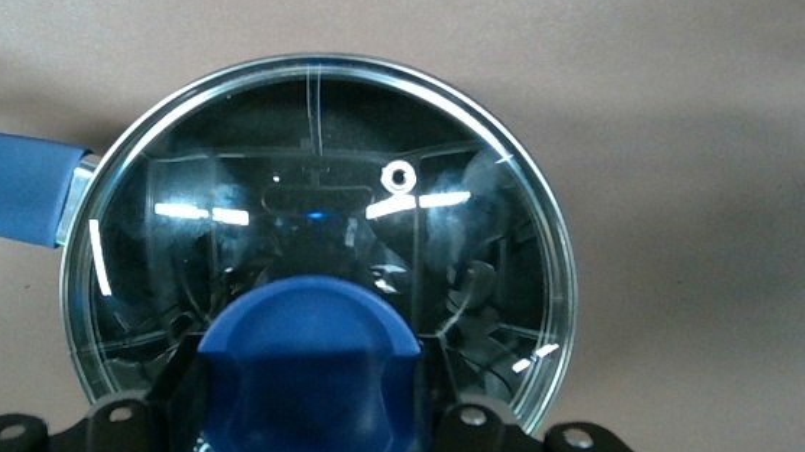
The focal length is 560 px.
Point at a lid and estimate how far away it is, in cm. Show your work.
Location: (353, 171)
Endpoints: (77, 218), (570, 252)
Size in pixels = sqrt((570 - 77)**2 + (252 - 218)**2) = 494 px
Real size ~ 15.9 cm
Depth = focal length * real size / size in pixels = 560 * 15.9 / 494 = 18.0 cm
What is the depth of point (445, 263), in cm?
19.0
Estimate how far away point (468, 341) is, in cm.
19.5
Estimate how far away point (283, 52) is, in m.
0.256
